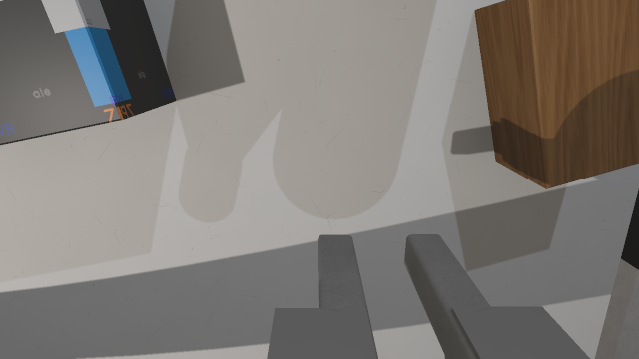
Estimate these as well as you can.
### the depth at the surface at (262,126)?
About 0.229 m.

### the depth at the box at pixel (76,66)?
About 0.149 m.

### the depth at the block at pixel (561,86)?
About 0.172 m.

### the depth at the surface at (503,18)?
About 0.183 m.

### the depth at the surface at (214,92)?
About 0.221 m.

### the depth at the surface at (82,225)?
About 0.248 m.

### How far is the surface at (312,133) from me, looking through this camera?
About 0.232 m.

